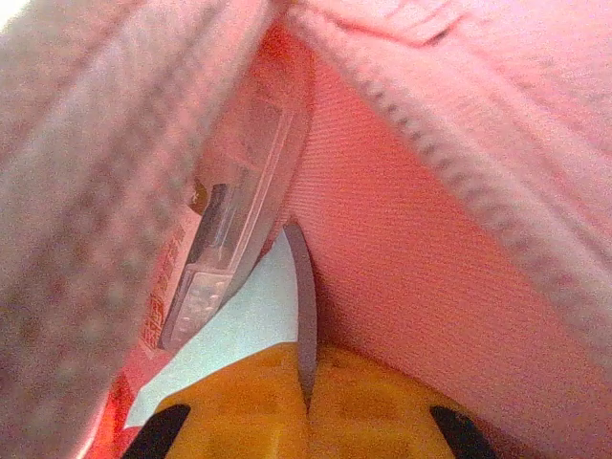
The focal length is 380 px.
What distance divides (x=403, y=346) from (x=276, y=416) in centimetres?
2.9

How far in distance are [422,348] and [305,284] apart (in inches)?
1.21

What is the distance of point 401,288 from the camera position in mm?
75

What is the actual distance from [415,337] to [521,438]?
0.02 meters

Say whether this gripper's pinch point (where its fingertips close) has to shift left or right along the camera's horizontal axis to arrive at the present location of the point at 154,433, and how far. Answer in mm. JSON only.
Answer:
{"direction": "left", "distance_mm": 24}

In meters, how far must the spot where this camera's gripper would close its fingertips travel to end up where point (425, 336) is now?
0.03

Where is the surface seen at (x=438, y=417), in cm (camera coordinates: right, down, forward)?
(2.2, 3.1, 6.1)

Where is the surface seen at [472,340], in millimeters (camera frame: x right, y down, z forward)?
(30, 19, 65)

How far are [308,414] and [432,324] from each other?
28mm

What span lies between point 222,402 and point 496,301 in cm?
5.1

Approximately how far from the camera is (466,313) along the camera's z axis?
0.07 meters

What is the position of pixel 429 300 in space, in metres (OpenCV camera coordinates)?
(0.024, 0.014, 0.071)

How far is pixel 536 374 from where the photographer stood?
0.06m

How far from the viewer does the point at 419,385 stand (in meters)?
0.07

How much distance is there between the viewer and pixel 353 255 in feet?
0.27

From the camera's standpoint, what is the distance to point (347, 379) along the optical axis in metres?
0.07

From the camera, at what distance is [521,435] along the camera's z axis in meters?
0.06

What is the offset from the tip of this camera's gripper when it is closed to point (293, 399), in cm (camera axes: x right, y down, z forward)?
(-0.3, -0.4, -2.8)

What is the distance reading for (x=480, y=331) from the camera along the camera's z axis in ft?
0.21

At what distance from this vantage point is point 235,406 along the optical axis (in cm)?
6.5

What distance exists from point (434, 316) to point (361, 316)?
0.02m
